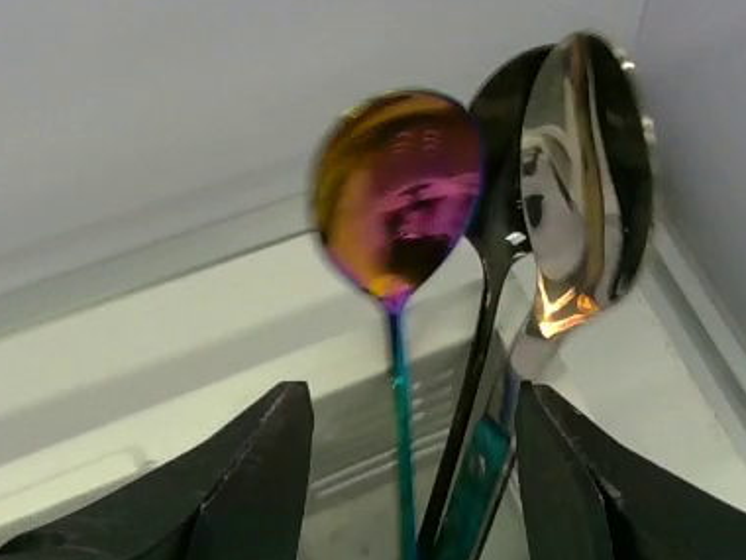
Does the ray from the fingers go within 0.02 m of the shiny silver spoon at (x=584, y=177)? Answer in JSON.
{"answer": false}
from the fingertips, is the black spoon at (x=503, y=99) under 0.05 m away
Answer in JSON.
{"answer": false}
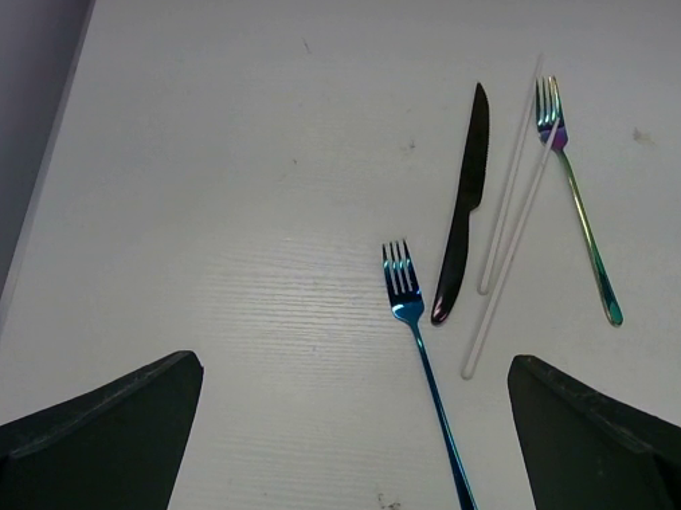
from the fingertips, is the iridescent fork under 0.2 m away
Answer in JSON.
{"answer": false}
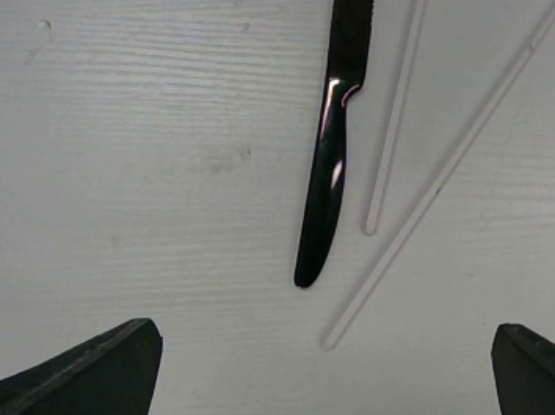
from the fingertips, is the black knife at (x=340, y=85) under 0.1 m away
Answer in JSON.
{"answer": false}
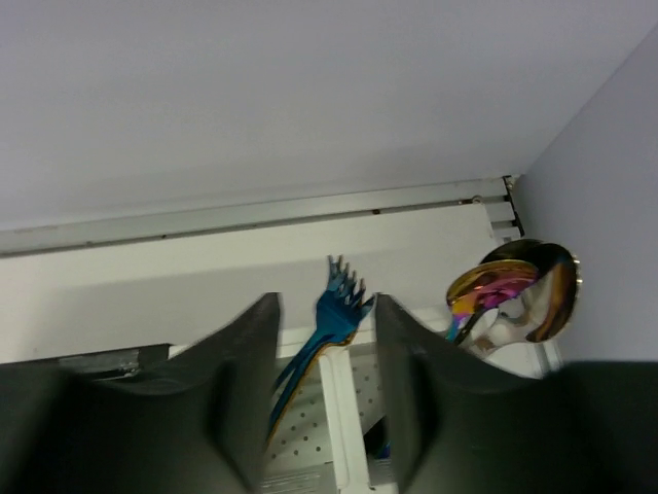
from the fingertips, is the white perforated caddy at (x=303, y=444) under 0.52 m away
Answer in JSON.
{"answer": true}
